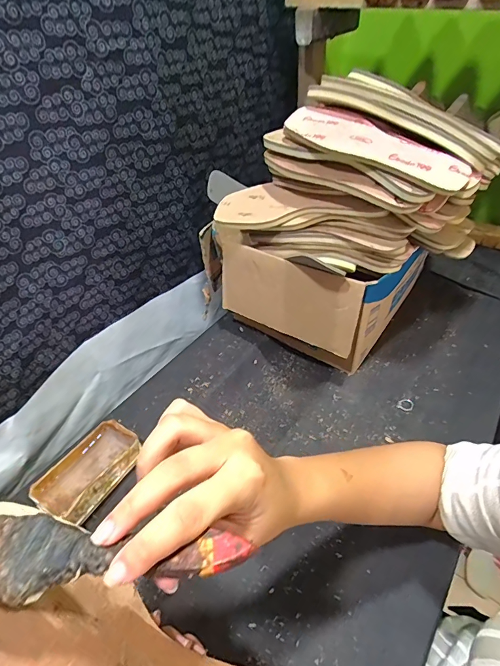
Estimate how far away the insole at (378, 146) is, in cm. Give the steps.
Edge pixels: (289, 116), (469, 180)
Physical size ≈ 23.4 cm
Size in the image = √((469 - 289)² + (180 - 116)²) = 191 px
Focal length ≈ 390 px
Depth = focal length × physical size / size in the image = 390 × 23.4 / 191 = 47.8 cm
